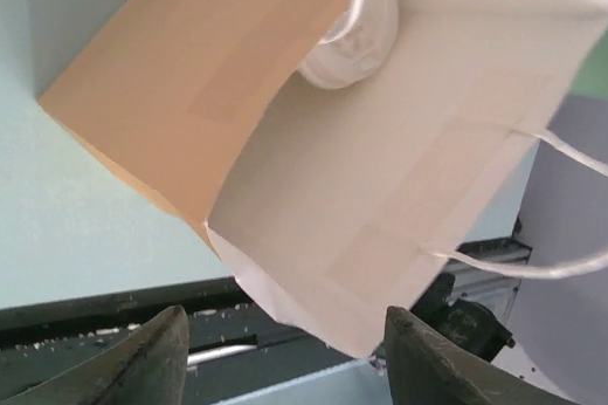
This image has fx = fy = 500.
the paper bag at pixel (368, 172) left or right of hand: right
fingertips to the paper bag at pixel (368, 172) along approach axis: 6 in
